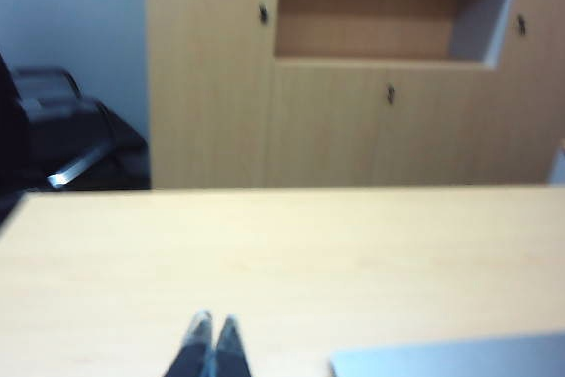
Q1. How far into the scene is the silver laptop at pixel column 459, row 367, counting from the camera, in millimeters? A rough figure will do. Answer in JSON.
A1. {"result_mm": 405}

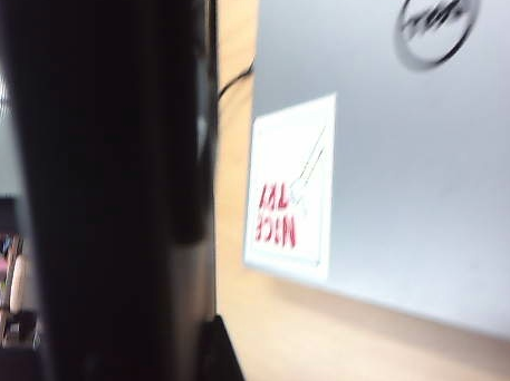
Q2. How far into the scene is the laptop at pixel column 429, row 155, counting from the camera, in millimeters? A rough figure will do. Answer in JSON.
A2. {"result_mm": 189}

